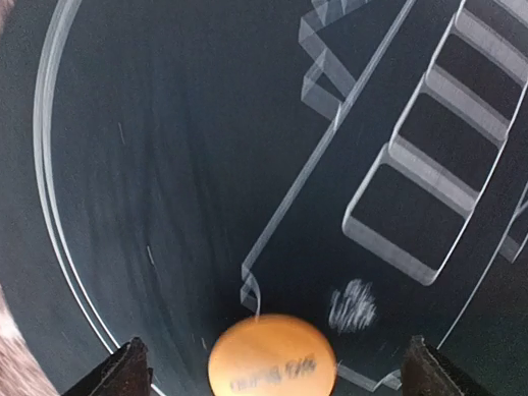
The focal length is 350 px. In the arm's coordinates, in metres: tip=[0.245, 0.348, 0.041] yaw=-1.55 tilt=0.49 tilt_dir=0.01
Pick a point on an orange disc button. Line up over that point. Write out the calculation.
Orange disc button: at (271, 370)
Going straight down, the gripper lands at: (276, 331)
Offset right in the picture ≈ -0.002 m
Offset up in the picture ≈ -0.016 m
Picture right, in the arm's axes = (cos(yaw), sin(yaw)) = (cos(-1.55), sin(-1.55)) = (0.021, -1.000)
Picture up, in the arm's axes = (-sin(yaw), cos(yaw)) = (1.000, 0.021)
Move = offset right × picture right + offset up × picture up = -0.002 × (0.021, -1.000) + (-0.016) × (1.000, 0.021) = (-0.016, 0.002) m
Target = tip + move = (0.245, 0.348) + (-0.016, 0.002) = (0.229, 0.350) m
Length of the move = √((-0.016)² + 0.002²) = 0.016 m
Lined up to begin with (within 0.02 m)? 0.016 < 0.02, so yes
